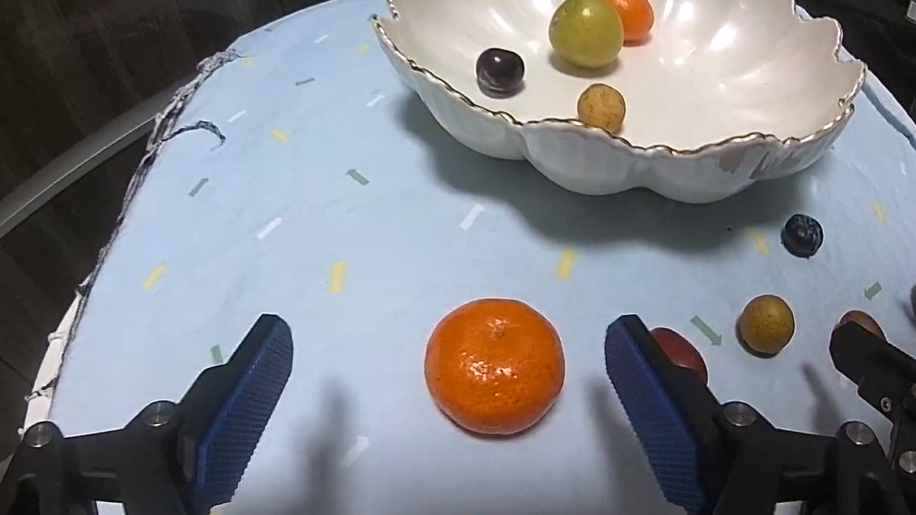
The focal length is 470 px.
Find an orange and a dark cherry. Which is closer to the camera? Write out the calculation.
Orange: at (493, 359), depth ~ 12.8 cm
Dark cherry: at (497, 68), depth ~ 25.9 cm
Compare the depths: 12.8 < 25.9
Closer to the camera: orange
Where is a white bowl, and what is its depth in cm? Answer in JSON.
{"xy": [738, 92], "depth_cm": 25.6}
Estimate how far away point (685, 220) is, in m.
0.197
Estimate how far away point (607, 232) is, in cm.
19.8
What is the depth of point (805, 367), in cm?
13.5
